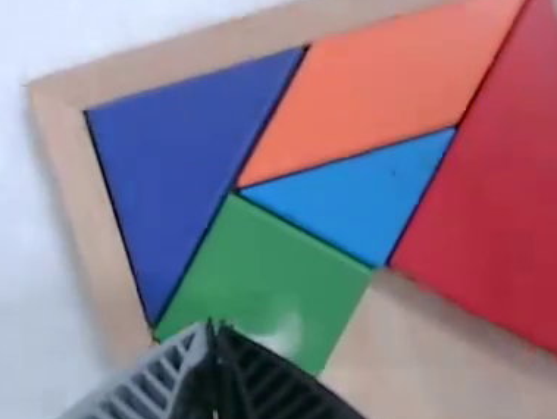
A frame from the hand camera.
Q: I want to know how far the orange parallelogram at 396,80 is from the small light blue triangle at 351,197.
1: 0.04 metres 2: 0.03 metres 3: 0.06 metres 4: 0.08 metres
A: 2
Q: How far is the small light blue triangle at 351,197 from where the picture was taken?
1: 0.07 metres 2: 0.15 metres 3: 0.05 metres 4: 0.10 metres
A: 2
Q: Distance, the dark blue triangle at 174,162 to the point at 500,293?
1: 0.04 metres 2: 0.16 metres 3: 0.08 metres 4: 0.02 metres
A: 3
